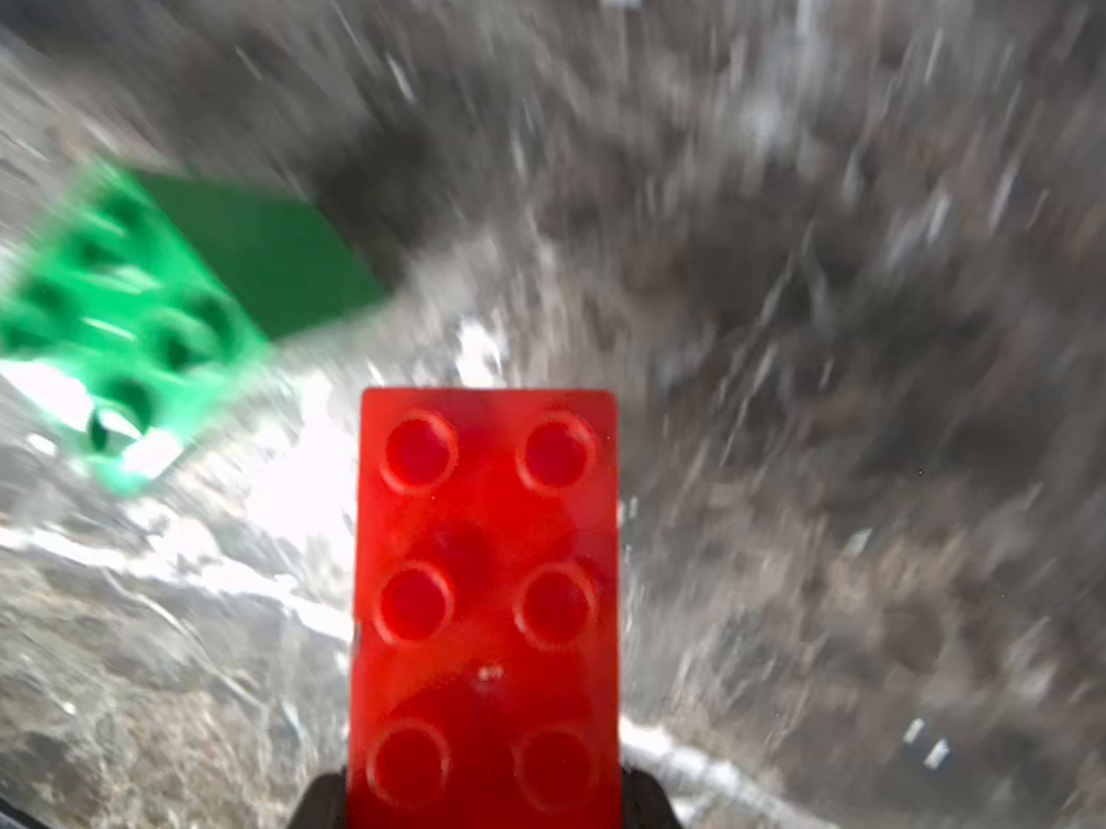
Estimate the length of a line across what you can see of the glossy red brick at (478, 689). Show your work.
Actual size ≈ 2.9 cm
Endpoints: (353, 689), (617, 691)
Apparent size = sqrt((617 - 353)^2 + (691 - 689)^2) = 264 px
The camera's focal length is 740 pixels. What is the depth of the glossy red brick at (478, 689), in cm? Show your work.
Depth = focal length * actual size / apparent size = 740 * 2.9 / 264 = 8.1 cm
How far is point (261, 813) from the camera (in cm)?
20.0
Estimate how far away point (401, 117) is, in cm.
16.4
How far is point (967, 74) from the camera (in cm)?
15.0
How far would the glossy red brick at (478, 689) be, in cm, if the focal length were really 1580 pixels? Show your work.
Depth = focal length * actual size / apparent size = 1580 * 2.9 / 264 = 17.4 cm
